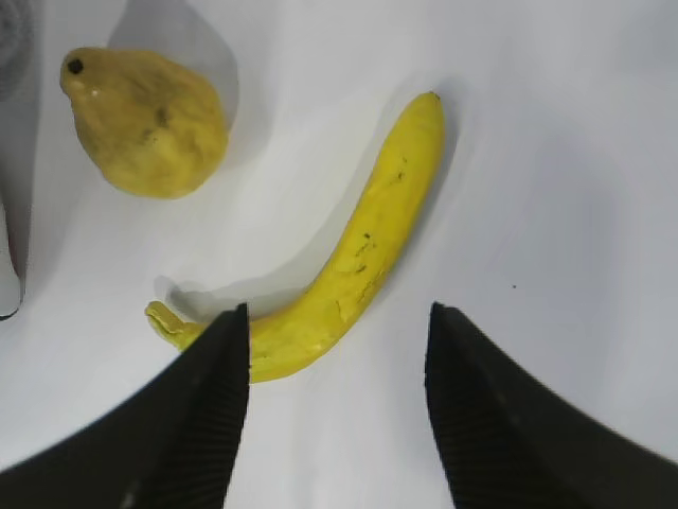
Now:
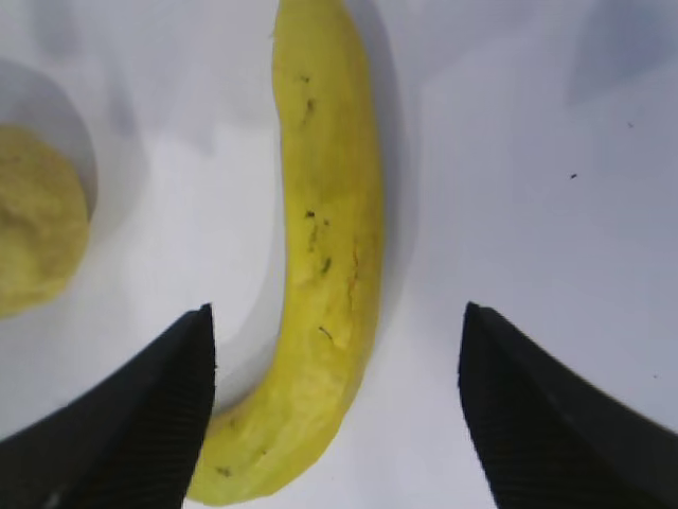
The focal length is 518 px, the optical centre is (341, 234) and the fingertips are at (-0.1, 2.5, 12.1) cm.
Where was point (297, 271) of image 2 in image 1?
[340, 263]
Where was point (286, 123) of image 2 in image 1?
[380, 179]
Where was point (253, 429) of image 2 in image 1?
[262, 341]
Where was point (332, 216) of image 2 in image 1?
[378, 243]
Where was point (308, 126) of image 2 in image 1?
[392, 187]
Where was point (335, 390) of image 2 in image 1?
[327, 341]
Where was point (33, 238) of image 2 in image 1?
[199, 162]
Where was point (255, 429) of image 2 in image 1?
[263, 341]
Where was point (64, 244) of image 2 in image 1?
[208, 170]
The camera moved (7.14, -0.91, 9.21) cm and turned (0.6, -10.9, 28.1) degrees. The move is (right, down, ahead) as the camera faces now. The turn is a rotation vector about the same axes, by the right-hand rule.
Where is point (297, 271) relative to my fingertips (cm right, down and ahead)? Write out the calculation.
In image 1: (340, 263)
Lens distortion: small
Without the rotation = (340, 263) rotated by (-0.6, 10.9, -28.1) degrees = (451, 242)
Parallax in x = 451 - 297 = 154 px
Pixels from centre = 451 - 341 = 110 px
Depth = (focal length * move right - pixels from centre * move ahead) / parallax = (518 * 7.14 - 110 * 9.21) / 154 = (3698.52 - 1013.1) / 154 = 2685.42 / 154 = 17.4 cm
Right of the camera = (x - centre x) * depth / focal length = (297 - 341) * 17.4 / 518 = -1.5 cm
Down from the camera = (y - centre y) * depth / focal length = (271 - 234) * 17.4 / 518 = 1.2 cm
From the fingertips = (right, down, depth) - fingertips = (-1.5, 1.2, 17.4) - (-0.1, 2.5, 12.1) = (-1.4, -1.3, 5.3) cm
Between the fingers? no
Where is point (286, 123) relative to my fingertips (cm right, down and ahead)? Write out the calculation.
In image 1: (380, 179)
Lens distortion: small
Without the rotation = (380, 179) rotated by (-0.6, 10.9, -28.1) degrees = (447, 147)
Parallax in x = 447 - 286 = 161 px
Pixels from centre = 447 - 341 = 106 px
Depth = (focal length * move right - pixels from centre * move ahead) / parallax = (518 * 7.14 - 106 * 9.21) / 161 = (3698.52 - 976.26) / 161 = 2722.26 / 161 = 16.9 cm
Right of the camera = (x - centre x) * depth / focal length = (286 - 341) * 16.9 / 518 = -1.8 cm
Down from the camera = (y - centre y) * depth / focal length = (123 - 234) * 16.9 / 518 = -3.6 cm
From the fingertips = (right, down, depth) - fingertips = (-1.8, -3.6, 16.9) - (-0.1, 2.5, 12.1) = (-1.7, -6.1, 4.8) cm
Between the fingers? no
